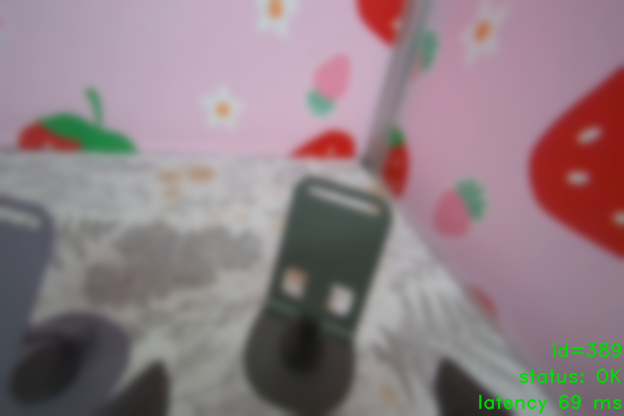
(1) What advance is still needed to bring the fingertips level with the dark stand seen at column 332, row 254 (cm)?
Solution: Around 7.2 centimetres to go.
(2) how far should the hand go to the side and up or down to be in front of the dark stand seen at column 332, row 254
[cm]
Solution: 1.9 centimetres right and 0.0 centimetres up should do it.
